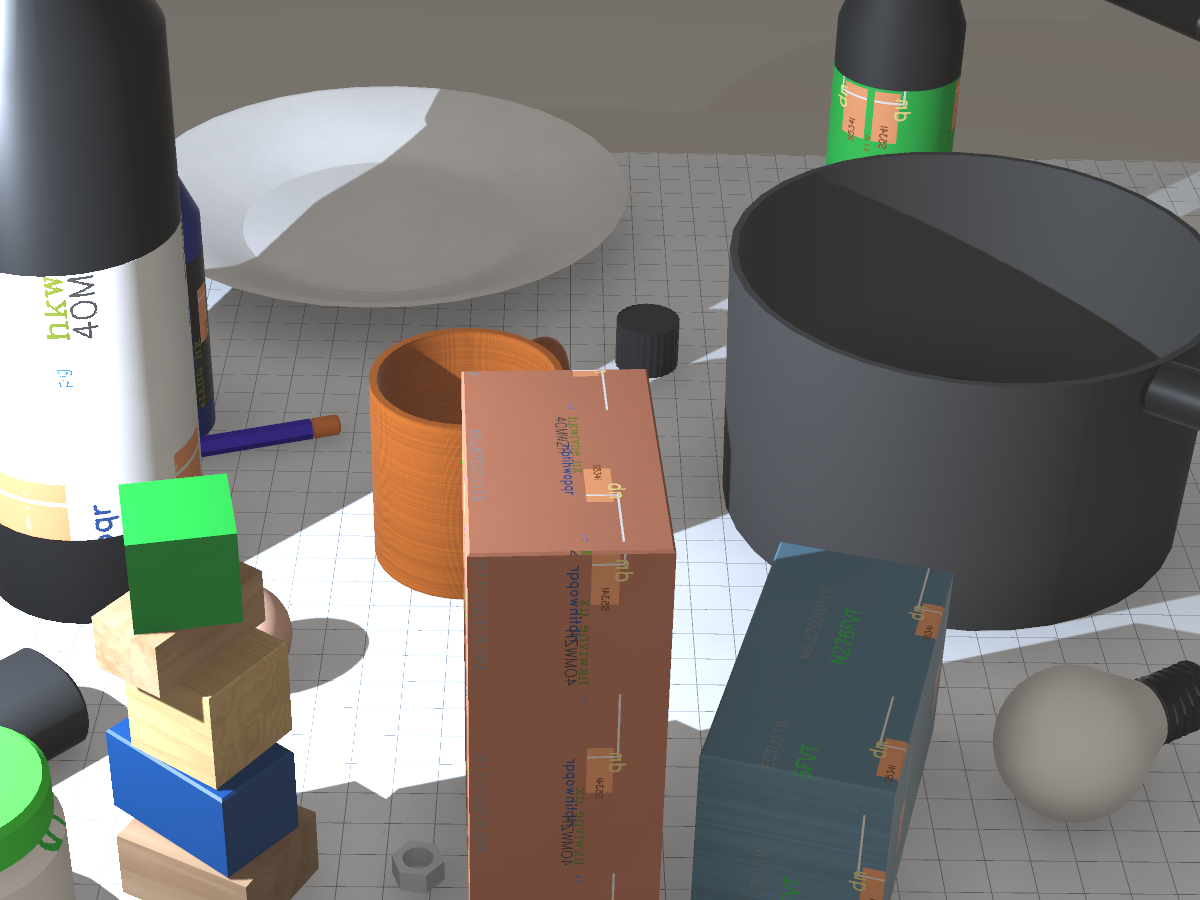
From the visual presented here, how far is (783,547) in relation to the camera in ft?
2.797

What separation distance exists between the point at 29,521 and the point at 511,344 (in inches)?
8.04

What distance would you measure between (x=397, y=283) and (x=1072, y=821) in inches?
18.58

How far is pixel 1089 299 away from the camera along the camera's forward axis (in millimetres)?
1043

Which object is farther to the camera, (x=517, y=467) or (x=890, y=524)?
(x=890, y=524)

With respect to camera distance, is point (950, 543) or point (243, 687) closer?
point (243, 687)

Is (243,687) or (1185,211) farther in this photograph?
(1185,211)

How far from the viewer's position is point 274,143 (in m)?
1.263

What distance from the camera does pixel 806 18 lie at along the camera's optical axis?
339.5cm

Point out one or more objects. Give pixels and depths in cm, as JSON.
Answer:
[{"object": "bulb", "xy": [1090, 735], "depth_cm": 80.8}, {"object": "cap", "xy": [647, 339], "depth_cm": 108.1}]

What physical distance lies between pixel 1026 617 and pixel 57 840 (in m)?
0.422

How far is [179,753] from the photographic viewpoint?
2.487 feet

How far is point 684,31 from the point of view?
3.345 meters

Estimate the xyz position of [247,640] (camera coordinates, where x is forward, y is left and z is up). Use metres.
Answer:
(0.761, 0.114, -0.062)

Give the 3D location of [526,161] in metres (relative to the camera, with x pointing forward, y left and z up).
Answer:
(1.255, 0.039, 0.154)

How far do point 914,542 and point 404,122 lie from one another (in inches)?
19.08

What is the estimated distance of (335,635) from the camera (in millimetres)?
923

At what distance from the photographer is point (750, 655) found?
2.620 feet
